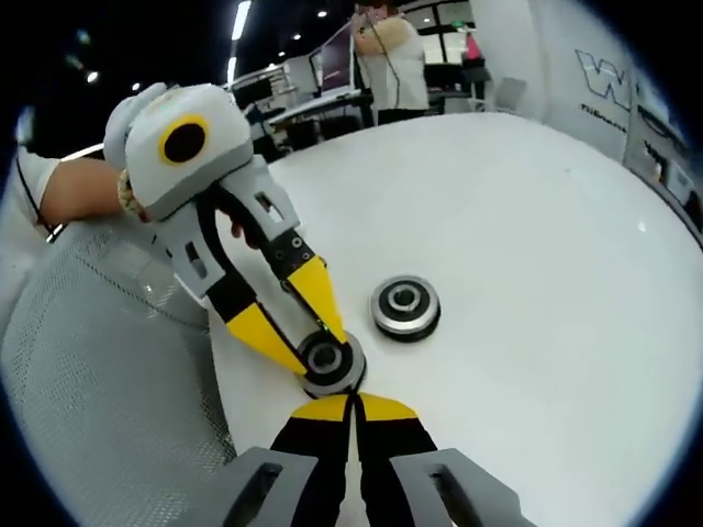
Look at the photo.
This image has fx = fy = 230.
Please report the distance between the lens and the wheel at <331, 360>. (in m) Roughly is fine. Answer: ~0.12 m
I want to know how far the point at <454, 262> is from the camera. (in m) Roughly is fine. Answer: ~0.17 m
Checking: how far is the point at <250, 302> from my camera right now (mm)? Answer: ~110 mm
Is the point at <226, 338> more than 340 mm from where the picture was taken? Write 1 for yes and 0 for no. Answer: 0
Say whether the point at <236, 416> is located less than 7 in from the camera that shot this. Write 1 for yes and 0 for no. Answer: 1
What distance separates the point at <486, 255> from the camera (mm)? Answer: ~169 mm
